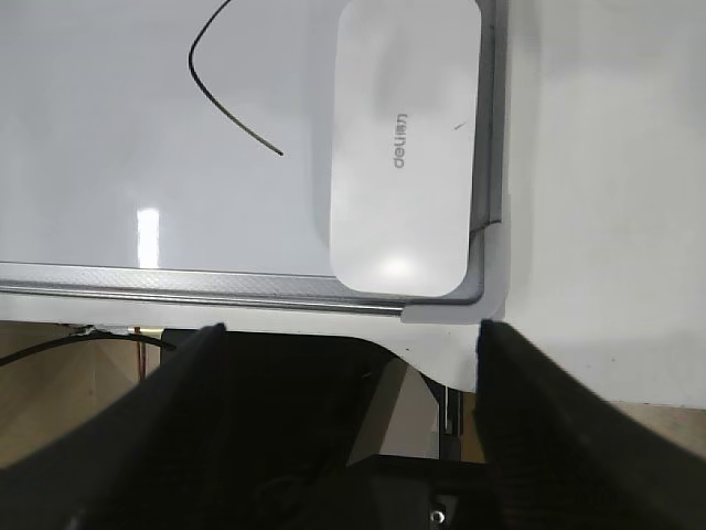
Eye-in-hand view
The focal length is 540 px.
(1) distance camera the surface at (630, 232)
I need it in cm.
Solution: 25.3 cm
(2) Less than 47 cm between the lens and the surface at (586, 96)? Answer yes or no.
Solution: yes
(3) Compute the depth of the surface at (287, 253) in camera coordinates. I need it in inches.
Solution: 10.9 in
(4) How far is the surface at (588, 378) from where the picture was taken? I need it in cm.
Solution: 26.2 cm
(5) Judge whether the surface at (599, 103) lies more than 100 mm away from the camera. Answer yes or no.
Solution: yes
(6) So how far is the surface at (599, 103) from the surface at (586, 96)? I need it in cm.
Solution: 0.7 cm
